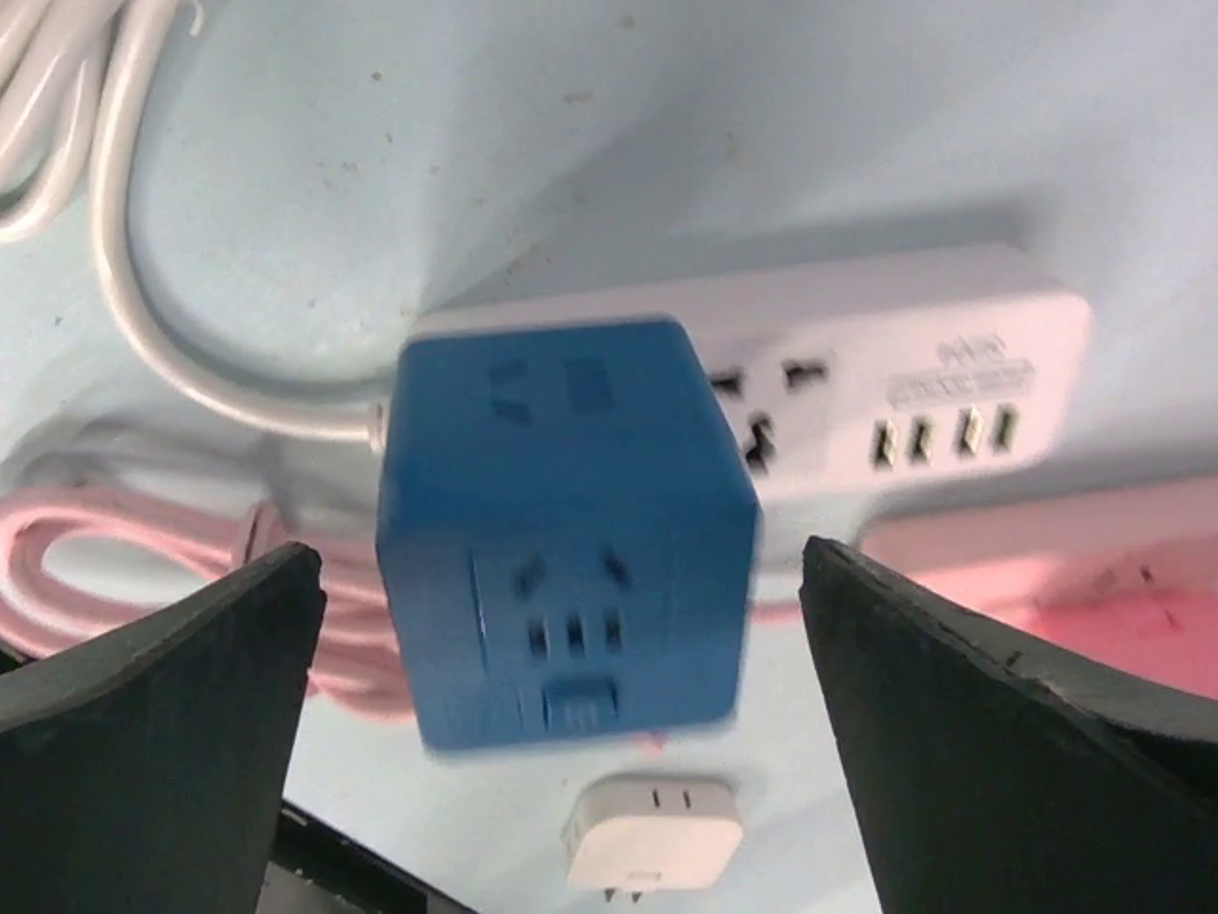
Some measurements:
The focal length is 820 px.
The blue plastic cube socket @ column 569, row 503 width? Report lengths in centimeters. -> I'd put it at 5.8cm.
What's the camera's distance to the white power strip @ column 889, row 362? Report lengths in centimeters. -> It's 18.7cm away.
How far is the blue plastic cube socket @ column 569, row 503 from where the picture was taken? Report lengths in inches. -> Its depth is about 4.9in.
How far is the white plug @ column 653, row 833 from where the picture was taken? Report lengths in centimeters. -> I'd estimate 31.9cm.
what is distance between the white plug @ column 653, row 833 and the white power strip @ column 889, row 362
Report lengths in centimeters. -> Roughly 21.7cm.
